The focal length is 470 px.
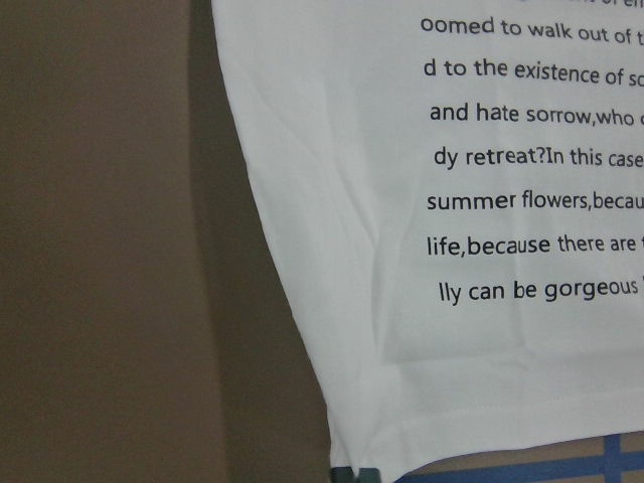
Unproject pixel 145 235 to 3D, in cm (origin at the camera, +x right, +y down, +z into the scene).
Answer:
(-7.9, -0.4, 20.9)

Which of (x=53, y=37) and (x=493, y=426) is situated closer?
(x=53, y=37)

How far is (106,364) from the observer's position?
0.670 feet

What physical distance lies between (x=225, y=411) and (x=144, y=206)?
9.9 cm

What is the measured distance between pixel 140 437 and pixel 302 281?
101mm

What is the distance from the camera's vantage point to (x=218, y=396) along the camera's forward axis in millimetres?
212

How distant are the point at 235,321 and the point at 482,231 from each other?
0.13 meters

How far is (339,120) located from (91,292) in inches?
5.39

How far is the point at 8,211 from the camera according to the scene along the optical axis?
7.84 inches

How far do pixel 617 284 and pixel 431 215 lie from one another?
0.11 m

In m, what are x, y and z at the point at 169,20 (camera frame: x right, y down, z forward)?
(-0.070, -0.102, 0.214)

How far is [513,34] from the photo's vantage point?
0.24 meters

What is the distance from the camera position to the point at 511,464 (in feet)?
0.76

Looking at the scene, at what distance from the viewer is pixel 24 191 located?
7.90 inches

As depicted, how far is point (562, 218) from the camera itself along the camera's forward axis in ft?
0.79

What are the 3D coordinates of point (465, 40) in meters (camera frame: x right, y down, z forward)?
(0.072, -0.103, 0.236)

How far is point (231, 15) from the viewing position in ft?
0.71

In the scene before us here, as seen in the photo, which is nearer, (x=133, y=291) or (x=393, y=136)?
(x=133, y=291)

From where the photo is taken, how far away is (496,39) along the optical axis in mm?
239

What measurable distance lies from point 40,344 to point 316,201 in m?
0.13
